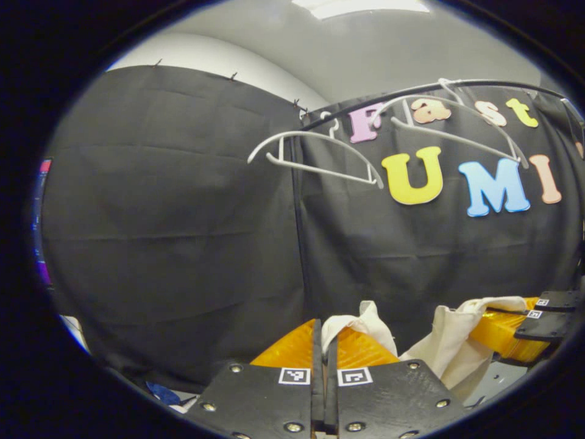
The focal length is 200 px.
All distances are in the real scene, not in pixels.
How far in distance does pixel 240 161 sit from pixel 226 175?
4.97 inches

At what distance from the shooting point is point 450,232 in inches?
25.35

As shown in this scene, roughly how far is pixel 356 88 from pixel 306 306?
298.4cm

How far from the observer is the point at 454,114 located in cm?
64.3

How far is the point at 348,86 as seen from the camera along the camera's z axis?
2.048 m

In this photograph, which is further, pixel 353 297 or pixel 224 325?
pixel 353 297

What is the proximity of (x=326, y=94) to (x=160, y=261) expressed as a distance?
2.991 metres

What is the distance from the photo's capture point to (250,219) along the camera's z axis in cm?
95.1

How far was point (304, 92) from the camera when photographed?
1.989 metres

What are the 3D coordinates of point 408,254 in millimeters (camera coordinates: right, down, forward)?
(531, 186, 770)

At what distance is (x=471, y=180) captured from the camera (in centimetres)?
59.0

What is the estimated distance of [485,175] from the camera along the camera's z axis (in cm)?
53.0

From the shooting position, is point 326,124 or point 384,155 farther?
point 326,124

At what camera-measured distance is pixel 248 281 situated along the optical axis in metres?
0.893

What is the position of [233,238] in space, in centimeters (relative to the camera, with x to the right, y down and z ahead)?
(-27.9, 9.6, 87.8)

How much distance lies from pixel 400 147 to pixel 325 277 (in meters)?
0.939

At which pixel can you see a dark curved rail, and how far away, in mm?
[395,94], 307 mm

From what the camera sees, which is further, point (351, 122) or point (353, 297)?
point (351, 122)
